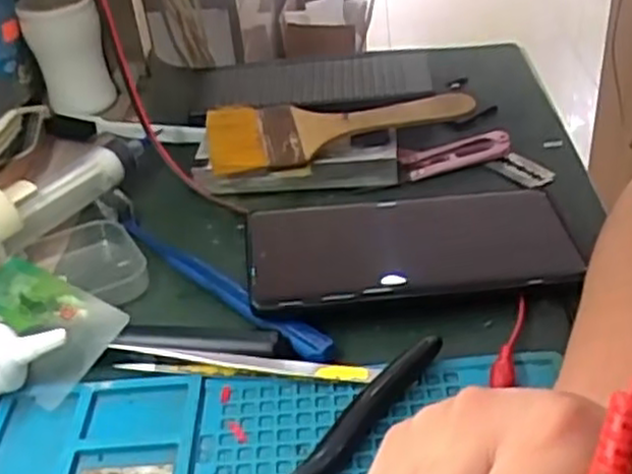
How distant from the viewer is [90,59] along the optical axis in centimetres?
56.3

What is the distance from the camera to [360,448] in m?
0.305

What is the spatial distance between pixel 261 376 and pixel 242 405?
1.5 centimetres

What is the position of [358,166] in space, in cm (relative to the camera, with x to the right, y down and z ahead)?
(2.6, -4.2, 45.7)

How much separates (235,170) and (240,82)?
153mm

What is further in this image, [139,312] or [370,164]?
[370,164]

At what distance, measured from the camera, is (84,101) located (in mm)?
584

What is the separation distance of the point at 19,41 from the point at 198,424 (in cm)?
35.5

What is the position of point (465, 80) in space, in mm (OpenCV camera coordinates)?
(109, -114, 555)

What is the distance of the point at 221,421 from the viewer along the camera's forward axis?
32.3 cm

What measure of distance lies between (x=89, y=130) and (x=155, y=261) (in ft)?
0.575

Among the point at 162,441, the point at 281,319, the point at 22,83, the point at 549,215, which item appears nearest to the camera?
the point at 162,441

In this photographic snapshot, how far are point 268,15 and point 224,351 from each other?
85.05 inches

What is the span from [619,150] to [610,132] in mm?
31

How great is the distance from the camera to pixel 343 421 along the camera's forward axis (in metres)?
0.307

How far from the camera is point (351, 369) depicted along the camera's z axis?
33.3 centimetres

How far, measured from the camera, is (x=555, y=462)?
15.5 cm

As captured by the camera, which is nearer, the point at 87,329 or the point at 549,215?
the point at 87,329

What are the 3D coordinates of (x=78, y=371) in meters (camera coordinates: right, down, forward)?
(-0.107, 0.061, 0.348)

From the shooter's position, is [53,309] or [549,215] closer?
[53,309]

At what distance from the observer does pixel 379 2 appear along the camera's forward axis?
2.400 meters

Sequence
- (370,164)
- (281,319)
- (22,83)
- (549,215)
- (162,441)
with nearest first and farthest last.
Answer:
(162,441) < (281,319) < (549,215) < (370,164) < (22,83)

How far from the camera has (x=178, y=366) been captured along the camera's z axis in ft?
1.127
